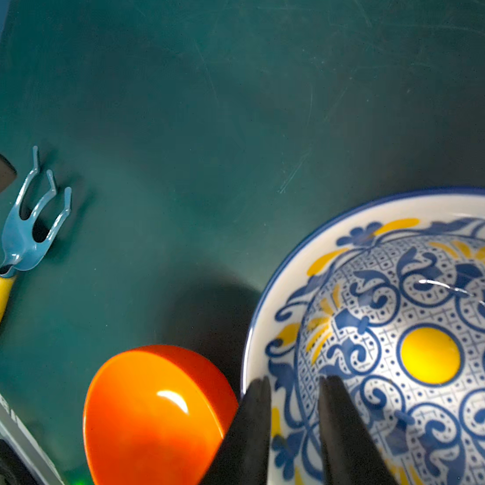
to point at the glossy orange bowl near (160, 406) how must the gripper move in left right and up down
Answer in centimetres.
left: 10 and down: 11

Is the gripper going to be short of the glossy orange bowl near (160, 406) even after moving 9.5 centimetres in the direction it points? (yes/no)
no

